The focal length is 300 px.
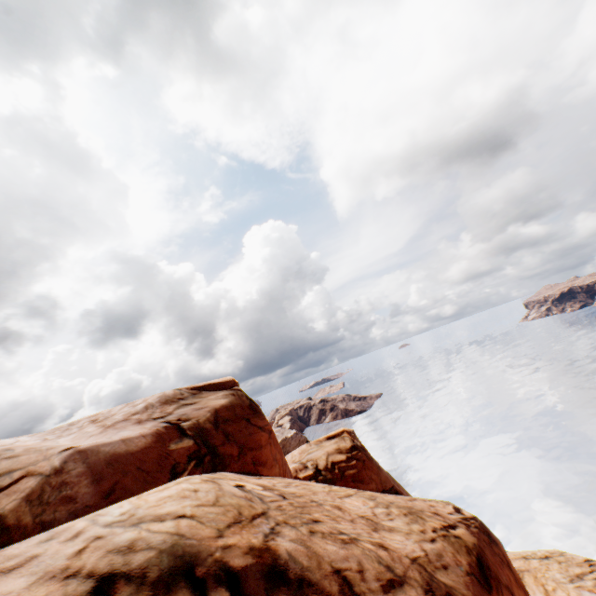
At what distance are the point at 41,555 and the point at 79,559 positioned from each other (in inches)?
19.7

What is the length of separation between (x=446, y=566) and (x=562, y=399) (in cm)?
8215

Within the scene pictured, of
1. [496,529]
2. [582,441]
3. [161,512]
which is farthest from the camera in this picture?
[582,441]

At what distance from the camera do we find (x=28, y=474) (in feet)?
22.0

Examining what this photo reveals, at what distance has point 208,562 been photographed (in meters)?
3.90

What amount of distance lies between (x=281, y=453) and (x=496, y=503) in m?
45.4

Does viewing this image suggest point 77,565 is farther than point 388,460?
No

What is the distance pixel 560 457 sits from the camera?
45.8 m

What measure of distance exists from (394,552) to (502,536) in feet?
146

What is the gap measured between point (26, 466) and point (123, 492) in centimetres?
225

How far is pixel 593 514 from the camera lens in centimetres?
3384

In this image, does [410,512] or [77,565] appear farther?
[410,512]

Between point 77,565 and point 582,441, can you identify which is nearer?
point 77,565

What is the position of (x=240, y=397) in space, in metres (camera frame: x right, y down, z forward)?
(-2.79, 4.84, 14.54)

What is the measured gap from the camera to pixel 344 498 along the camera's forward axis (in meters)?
8.17

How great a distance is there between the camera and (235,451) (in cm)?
1077

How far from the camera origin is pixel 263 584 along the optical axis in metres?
3.88

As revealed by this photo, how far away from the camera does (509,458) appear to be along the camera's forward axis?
1992 inches

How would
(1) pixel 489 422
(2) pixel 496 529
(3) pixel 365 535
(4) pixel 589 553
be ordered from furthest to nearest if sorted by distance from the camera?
(1) pixel 489 422 > (2) pixel 496 529 > (4) pixel 589 553 > (3) pixel 365 535

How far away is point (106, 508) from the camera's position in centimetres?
499

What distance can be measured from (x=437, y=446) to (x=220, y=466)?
6997 cm

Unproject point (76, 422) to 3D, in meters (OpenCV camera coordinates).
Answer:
(-8.59, 4.83, 11.57)

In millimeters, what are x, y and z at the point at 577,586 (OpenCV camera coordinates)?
(10895, 11221, 11602)
